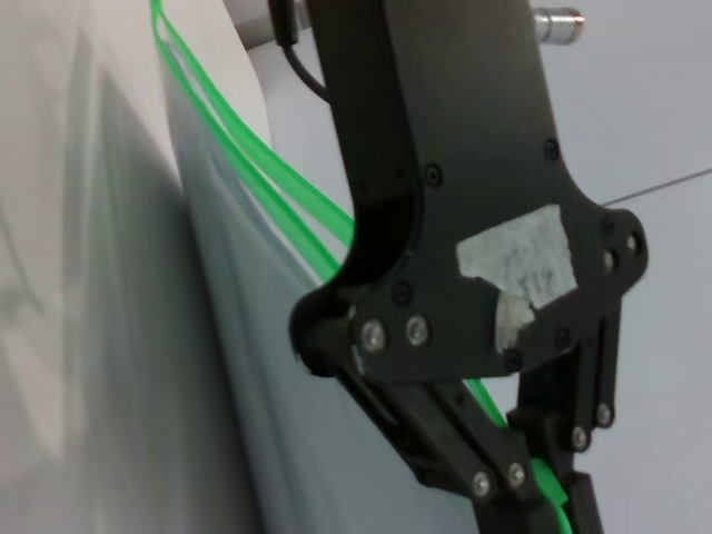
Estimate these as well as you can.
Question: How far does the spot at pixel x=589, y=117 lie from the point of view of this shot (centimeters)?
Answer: about 57.2 cm

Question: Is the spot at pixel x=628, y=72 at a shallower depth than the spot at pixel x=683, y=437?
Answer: no

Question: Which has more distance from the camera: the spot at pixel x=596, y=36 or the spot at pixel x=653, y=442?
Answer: the spot at pixel x=596, y=36

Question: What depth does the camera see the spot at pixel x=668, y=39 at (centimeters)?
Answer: about 58.8 cm

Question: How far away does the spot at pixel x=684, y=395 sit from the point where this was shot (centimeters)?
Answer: about 44.1 cm

